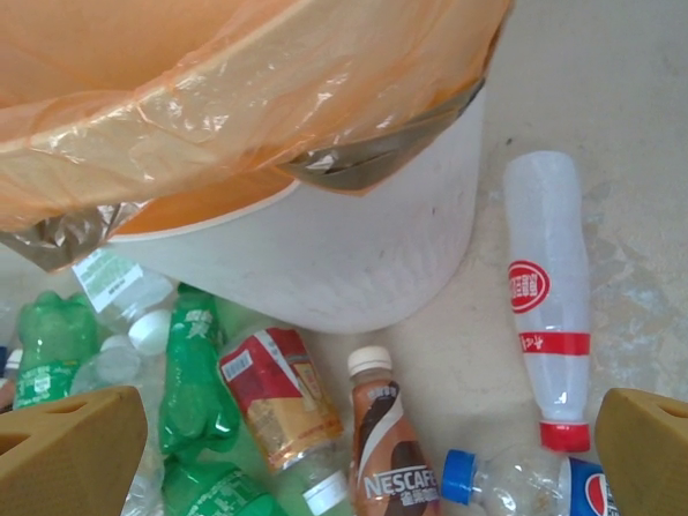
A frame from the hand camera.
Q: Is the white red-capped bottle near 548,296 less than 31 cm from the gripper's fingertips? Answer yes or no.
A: Yes.
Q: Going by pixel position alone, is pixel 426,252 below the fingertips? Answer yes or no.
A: No.
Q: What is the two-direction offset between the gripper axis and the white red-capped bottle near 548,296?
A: Right 11.7 cm / down 9.1 cm.
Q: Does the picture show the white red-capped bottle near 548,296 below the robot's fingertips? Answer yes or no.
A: No.
